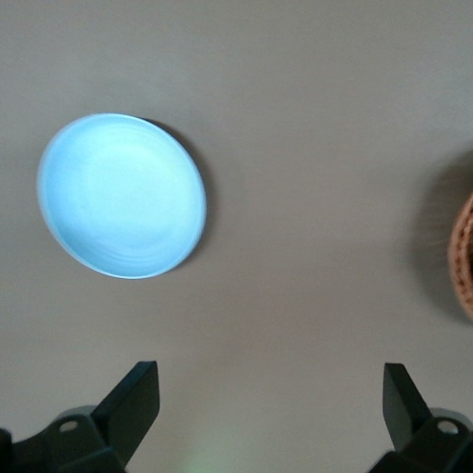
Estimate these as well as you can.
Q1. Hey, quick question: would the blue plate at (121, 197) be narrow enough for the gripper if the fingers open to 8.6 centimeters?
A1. No

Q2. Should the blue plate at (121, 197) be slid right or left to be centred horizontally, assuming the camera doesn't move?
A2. Right

